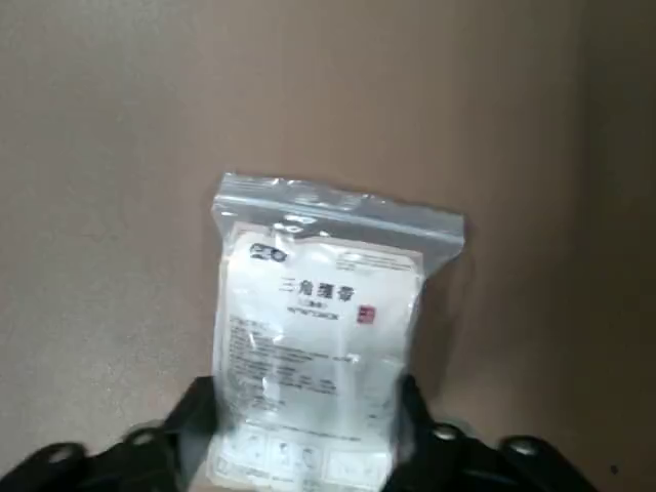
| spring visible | no |
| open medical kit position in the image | not visible |
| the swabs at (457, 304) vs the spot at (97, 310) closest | no swabs in this image |
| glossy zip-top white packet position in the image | (319, 349) |
